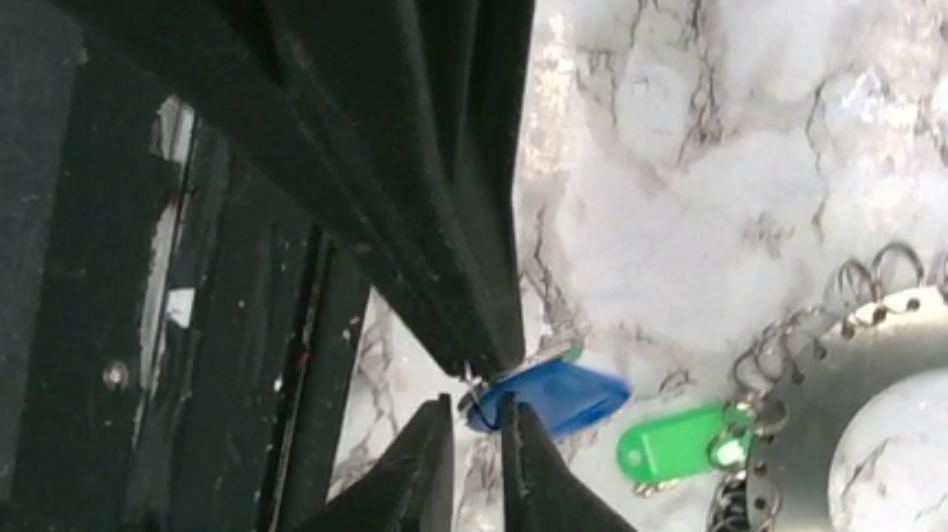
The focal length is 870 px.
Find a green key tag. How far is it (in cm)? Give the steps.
Location: (671, 447)
Endpoints: (618, 463), (751, 425)
Size in pixels = sqrt((751 - 618)^2 + (463 - 425)^2) = 138 px
Actual size ≈ 4.9 cm
Depth = focal length * actual size / size in pixels = 870 * 4.9 / 138 = 30.9 cm
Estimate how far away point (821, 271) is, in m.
0.297
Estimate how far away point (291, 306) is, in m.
0.350
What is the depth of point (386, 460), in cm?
11.5
